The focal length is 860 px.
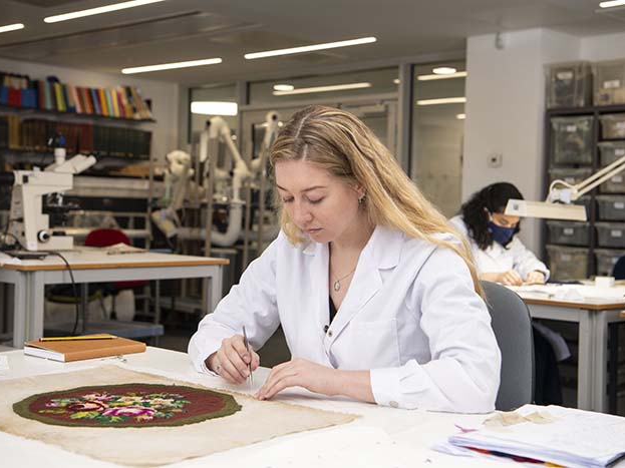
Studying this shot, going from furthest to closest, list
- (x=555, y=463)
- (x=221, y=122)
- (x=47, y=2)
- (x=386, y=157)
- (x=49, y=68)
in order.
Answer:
1. (x=49, y=68)
2. (x=221, y=122)
3. (x=47, y=2)
4. (x=386, y=157)
5. (x=555, y=463)

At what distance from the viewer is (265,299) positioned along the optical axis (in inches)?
76.6

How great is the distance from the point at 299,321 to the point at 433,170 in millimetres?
6064

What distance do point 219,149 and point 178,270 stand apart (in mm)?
3489

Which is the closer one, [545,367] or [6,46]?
[545,367]

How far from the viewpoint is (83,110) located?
28.3 feet

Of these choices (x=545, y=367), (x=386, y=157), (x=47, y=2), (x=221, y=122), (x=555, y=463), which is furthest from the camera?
(x=221, y=122)

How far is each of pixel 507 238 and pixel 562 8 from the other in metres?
2.04

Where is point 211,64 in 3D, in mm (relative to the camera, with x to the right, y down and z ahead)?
(-988, -1654, 8405)

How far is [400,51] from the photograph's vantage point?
7.47 metres

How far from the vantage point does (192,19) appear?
6298mm

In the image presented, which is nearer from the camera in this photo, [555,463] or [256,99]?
[555,463]

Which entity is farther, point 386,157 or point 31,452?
point 386,157

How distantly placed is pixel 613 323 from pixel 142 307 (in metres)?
4.78

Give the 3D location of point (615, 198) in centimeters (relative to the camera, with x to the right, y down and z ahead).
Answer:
(208, -24, 588)

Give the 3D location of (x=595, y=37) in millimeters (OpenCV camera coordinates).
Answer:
(2188, -1521, 6624)

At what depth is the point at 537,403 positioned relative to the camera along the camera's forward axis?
3.20m

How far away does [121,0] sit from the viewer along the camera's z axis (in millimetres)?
5783

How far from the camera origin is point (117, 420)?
1.33m

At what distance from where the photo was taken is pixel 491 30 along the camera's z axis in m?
6.46

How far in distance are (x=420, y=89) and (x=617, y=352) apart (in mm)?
4456

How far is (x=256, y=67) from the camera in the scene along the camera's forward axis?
8.54 m

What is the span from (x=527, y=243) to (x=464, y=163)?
856 mm
